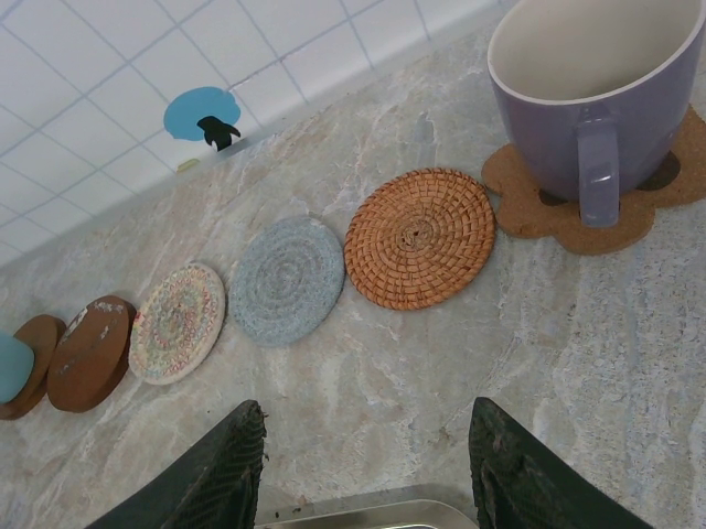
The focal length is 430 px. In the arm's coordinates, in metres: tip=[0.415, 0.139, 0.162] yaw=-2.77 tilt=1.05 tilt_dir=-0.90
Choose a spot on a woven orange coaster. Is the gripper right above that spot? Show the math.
Woven orange coaster: at (419, 237)
Where the gripper would land: (507, 472)
Offset right in the picture ≈ -0.032 m
Offset up in the picture ≈ 0.143 m
Picture right, in the arm's axes = (cos(yaw), sin(yaw)) = (cos(-2.77), sin(-2.77)) = (-0.932, -0.363)
Picture up, in the arm's axes = (-sin(yaw), cos(yaw)) = (0.363, -0.932)
Move = offset right × picture right + offset up × picture up = -0.032 × (-0.932, -0.363) + 0.143 × (0.363, -0.932) = (0.082, -0.122) m
Goal = tip + move = (0.415, 0.139) + (0.082, -0.122) = (0.497, 0.017) m
Length of the move = √(0.082² + (-0.122)²) = 0.147 m
Lined up (within 0.02 m)? 0.147 ≥ 0.02, so no
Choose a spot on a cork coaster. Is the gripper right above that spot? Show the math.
Cork coaster: at (530, 209)
Where the gripper would land: (507, 472)
Offset right in the picture ≈ 0.038 m
Offset up in the picture ≈ 0.141 m
Picture right, in the arm's axes = (cos(yaw), sin(yaw)) = (cos(-2.77), sin(-2.77)) = (-0.932, -0.363)
Picture up, in the arm's axes = (-sin(yaw), cos(yaw)) = (0.363, -0.932)
Move = offset right × picture right + offset up × picture up = 0.038 × (-0.932, -0.363) + 0.141 × (0.363, -0.932) = (0.016, -0.145) m
Goal = tip + move = (0.415, 0.139) + (0.016, -0.145) = (0.431, -0.006) m
Length of the move = √(0.016² + (-0.145)²) = 0.146 m
Lined up (within 0.02 m)? 0.146 ≥ 0.02, so no
